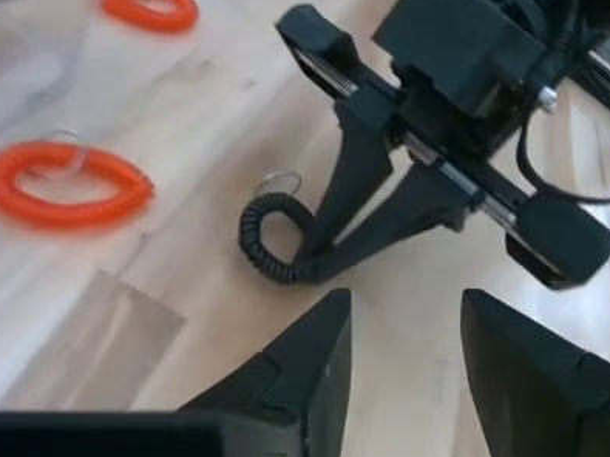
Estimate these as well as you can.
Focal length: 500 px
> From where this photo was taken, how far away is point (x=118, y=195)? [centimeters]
Looks like 22 cm.
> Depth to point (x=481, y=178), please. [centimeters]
Roughly 22 cm.
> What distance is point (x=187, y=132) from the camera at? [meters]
Looks like 0.27 m.
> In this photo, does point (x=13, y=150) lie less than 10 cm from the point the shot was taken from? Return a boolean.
false
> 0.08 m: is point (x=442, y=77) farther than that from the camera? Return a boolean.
true
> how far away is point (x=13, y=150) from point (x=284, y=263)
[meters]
It's about 0.12 m.
